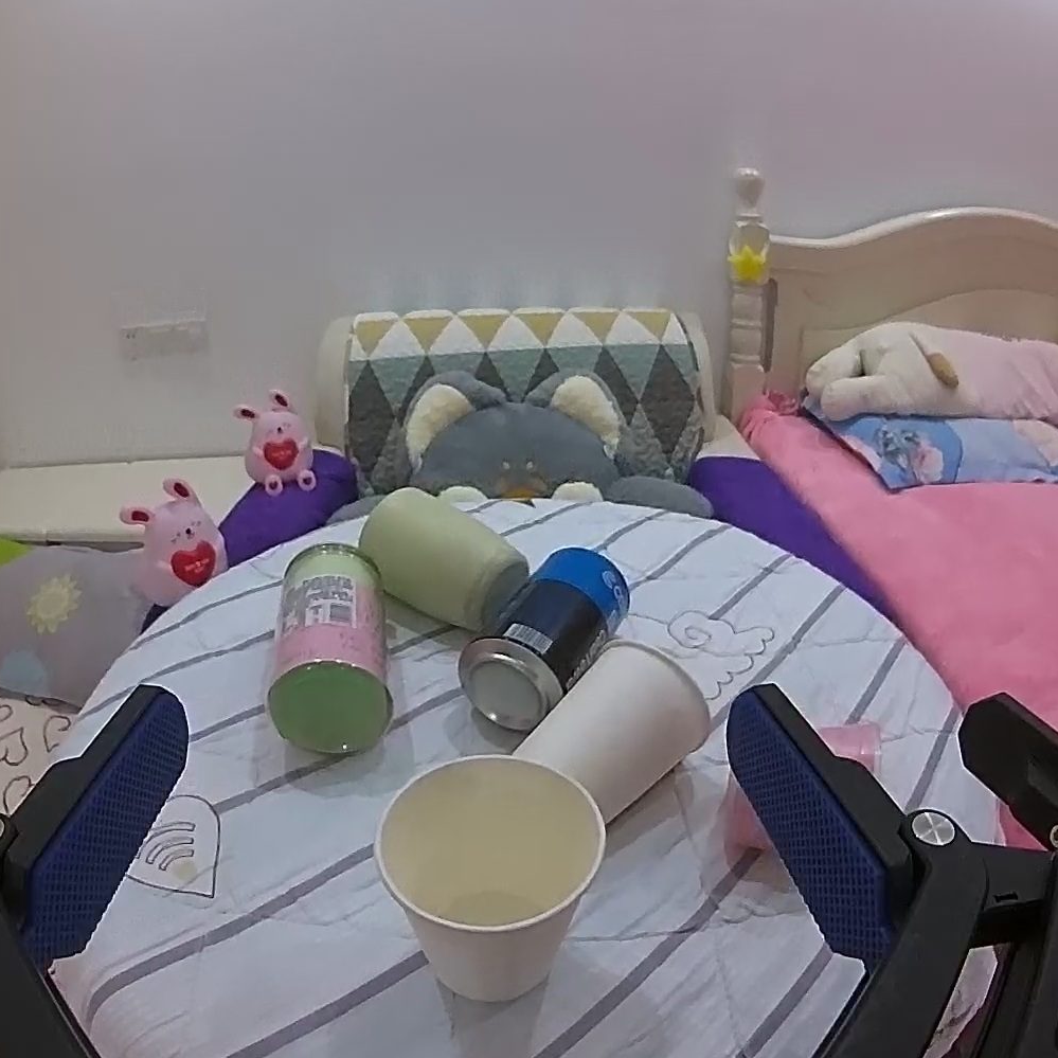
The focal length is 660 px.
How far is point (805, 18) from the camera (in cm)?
94.2
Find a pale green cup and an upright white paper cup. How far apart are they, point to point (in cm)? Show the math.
Pale green cup: at (442, 558), depth ≈ 42.7 cm
Upright white paper cup: at (491, 876), depth ≈ 23.9 cm
Offset across the image ≈ 12.0 cm
Depth offset = 42.7 − 23.9 = 18.8 cm
Distance = √(offset across the image² + depth offset²) = √(12.0² + 18.8²) = 22.3 cm
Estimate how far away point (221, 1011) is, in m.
0.190
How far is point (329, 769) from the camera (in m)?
0.324
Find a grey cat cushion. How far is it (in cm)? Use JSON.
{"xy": [521, 452], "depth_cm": 104.3}
